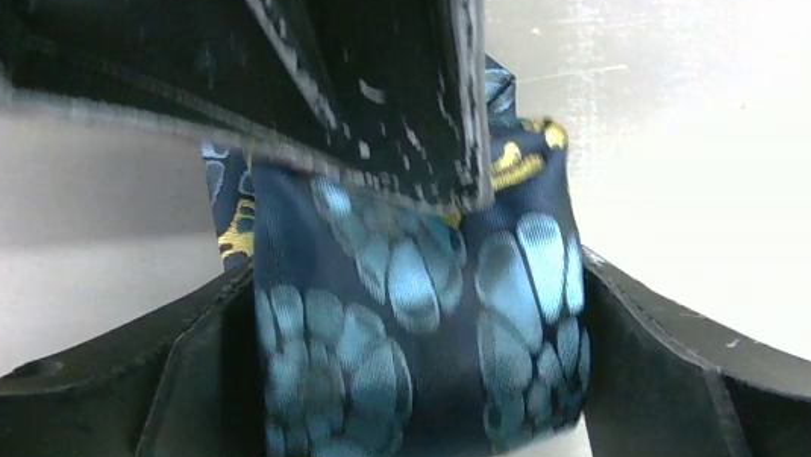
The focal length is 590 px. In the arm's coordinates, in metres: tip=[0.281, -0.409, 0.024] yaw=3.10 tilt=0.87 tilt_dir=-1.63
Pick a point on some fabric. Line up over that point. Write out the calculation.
Fabric: pixel (423, 339)
Where the gripper would land: (423, 260)
Offset right in the image: about -0.001 m
Offset up in the image: about -0.008 m
Image right, in the arm's axes = (cos(yaw), sin(yaw)) = (cos(3.10), sin(3.10)) = (-0.999, 0.042)
Image up, in the arm's axes = (-sin(yaw), cos(yaw)) = (-0.042, -0.999)
Move = offset right * image right + offset up * image up = -0.001 * (-0.999, 0.042) + (-0.008) * (-0.042, -0.999) = (0.001, 0.008) m
Goal = tip + move = (0.281, -0.409) + (0.001, 0.008) = (0.282, -0.401) m
Length of the move = sqrt(0.001^2 + 0.008^2) = 0.008 m
Already lined up (within 0.02 m)? 0.008 < 0.02, so yes
